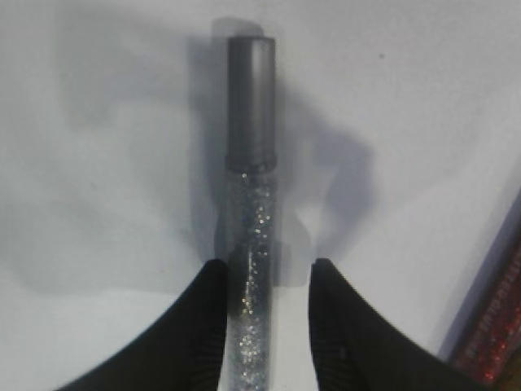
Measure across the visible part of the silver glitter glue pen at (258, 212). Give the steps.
Actual span ≈ 1.2 cm
Opposite edges: (232, 212), (275, 212)
Span in pixels = 275 − 232 = 43 px
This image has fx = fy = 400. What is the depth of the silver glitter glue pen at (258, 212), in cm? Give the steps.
Distance = focal length × actual span ÷ span in pixels = 400 × 1.2 ÷ 43 = 11.2 cm
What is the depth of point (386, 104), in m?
0.11
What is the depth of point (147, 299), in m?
0.13
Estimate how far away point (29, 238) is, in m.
0.12
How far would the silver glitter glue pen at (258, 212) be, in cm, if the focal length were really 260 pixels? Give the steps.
Distance = focal length × actual span ÷ span in pixels = 260 × 1.2 ÷ 43 = 7.3 cm
